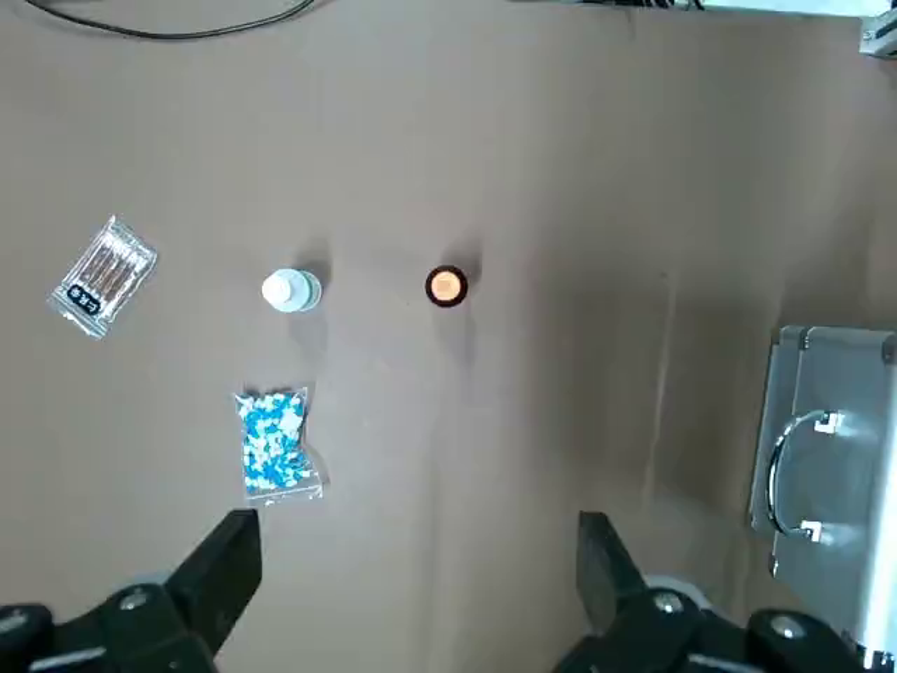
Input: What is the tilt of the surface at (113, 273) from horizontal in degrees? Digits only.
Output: 0
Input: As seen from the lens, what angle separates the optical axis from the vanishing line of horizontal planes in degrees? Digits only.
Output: 86
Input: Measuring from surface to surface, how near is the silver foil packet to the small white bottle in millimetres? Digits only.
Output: 179
